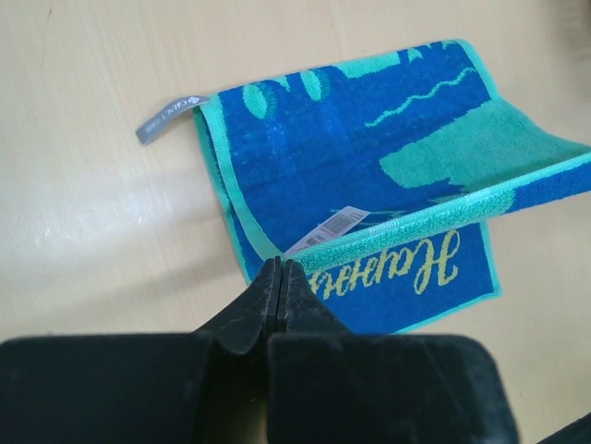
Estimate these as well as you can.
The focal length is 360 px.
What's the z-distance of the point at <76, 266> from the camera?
Approx. 261 mm.
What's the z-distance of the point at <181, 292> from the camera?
Approx. 283 mm.
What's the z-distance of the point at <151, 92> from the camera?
Approx. 275 mm.
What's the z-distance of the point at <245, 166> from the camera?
Approx. 293 mm.
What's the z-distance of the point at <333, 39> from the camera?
Approx. 318 mm.
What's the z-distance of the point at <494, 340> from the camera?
Approx. 377 mm.
